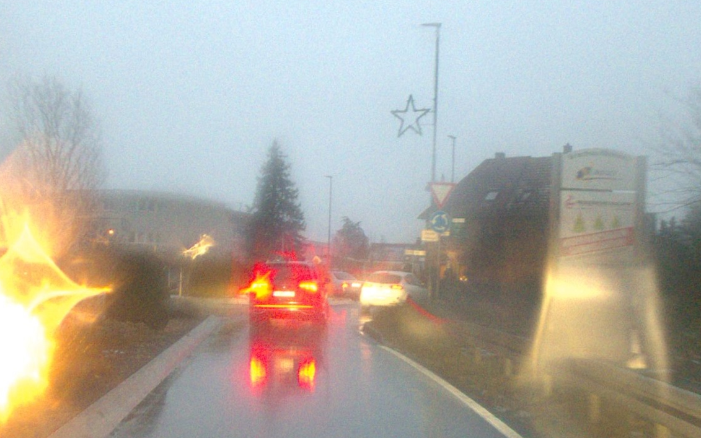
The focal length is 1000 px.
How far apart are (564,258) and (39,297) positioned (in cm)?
649

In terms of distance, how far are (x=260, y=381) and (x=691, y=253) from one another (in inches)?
574

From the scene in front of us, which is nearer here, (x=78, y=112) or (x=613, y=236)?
(x=78, y=112)

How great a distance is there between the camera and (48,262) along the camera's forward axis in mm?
11543

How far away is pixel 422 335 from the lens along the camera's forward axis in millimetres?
21107

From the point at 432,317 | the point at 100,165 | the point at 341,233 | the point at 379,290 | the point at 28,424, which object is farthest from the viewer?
the point at 341,233

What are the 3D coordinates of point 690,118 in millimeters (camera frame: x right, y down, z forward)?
(5415, -1530, 15930)

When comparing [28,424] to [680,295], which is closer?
[28,424]

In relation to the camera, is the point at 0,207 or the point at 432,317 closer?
the point at 0,207

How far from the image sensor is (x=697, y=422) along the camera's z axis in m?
6.59

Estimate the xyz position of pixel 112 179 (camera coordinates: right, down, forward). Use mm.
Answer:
(-2687, -416, 11388)

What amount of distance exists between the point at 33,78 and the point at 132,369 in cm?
396

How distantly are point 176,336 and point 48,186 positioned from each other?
8.78m

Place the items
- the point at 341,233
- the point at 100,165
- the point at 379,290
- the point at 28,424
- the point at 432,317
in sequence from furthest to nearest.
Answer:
the point at 341,233, the point at 379,290, the point at 432,317, the point at 100,165, the point at 28,424

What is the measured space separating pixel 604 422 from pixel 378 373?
18017 millimetres

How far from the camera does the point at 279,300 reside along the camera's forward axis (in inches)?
956

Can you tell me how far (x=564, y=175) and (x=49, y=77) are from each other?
20.9 feet

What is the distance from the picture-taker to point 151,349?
1629cm

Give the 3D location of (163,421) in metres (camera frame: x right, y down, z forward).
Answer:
(-3.65, 3.76, 19.40)

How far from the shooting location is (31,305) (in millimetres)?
11508

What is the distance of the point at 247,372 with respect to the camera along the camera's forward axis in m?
24.1

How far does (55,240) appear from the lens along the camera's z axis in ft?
37.7

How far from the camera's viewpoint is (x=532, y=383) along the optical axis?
1366cm
